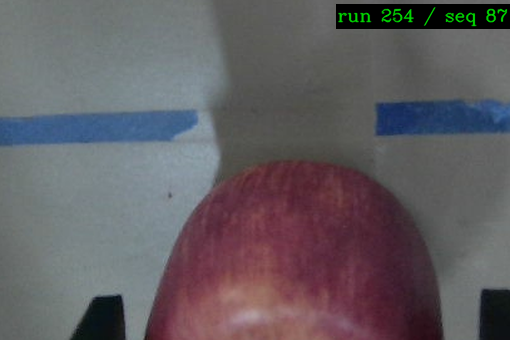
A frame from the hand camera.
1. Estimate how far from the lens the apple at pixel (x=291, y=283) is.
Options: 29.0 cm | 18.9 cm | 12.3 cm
12.3 cm
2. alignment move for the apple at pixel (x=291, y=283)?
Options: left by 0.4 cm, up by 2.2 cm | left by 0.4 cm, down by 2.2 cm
left by 0.4 cm, up by 2.2 cm
